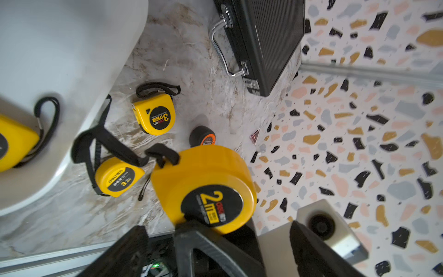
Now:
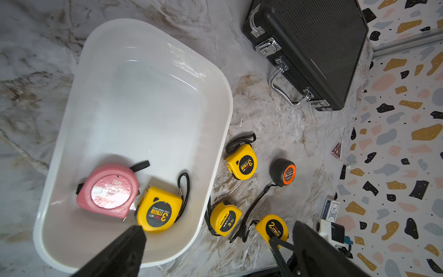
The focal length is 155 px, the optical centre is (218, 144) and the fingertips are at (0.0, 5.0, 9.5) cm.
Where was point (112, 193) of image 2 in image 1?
out of view
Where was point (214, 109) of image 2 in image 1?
[122, 18]
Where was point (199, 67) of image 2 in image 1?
out of view
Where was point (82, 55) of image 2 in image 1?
out of view
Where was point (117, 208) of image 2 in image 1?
out of view
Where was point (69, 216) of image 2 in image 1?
out of view
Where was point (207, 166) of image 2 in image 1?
[91, 94]
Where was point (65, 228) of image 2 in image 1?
out of view
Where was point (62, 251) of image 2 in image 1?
out of view
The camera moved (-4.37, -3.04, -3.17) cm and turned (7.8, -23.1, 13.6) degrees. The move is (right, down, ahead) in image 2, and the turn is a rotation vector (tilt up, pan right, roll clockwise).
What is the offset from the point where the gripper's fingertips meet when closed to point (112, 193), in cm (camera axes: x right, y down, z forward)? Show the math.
Same point in image 1: out of view, so can't triangulate
Depth by eye ≈ 19.4 cm
Right of the camera ≈ -13.2 cm
Down from the camera ≈ 5.7 cm
From the fingertips = (right, down, depth) − fingertips = (-13.2, 5.7, 19.4) − (0.0, 5.0, 9.5) = (-13.2, 0.7, 9.9) cm
Between the fingers? no
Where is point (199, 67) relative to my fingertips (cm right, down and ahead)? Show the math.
Same point in image 1: out of view, so can't triangulate
Depth by eye ≈ 18.7 cm
Right of the camera ≈ -2.3 cm
Down from the camera ≈ -8.6 cm
From the fingertips = (right, down, depth) − fingertips = (-2.3, -8.6, 18.7) − (0.0, 5.0, 9.5) = (-2.3, -13.6, 9.2) cm
Between the fingers? no
